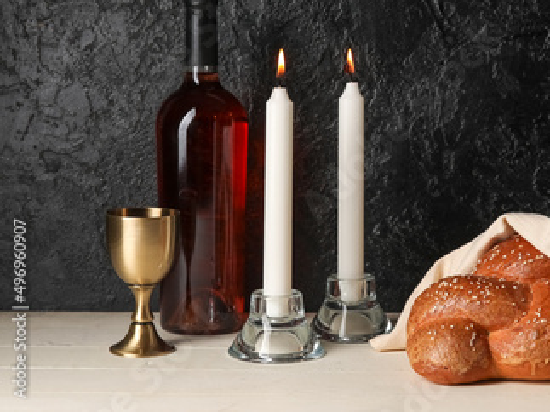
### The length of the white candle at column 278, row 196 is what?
0.2 meters

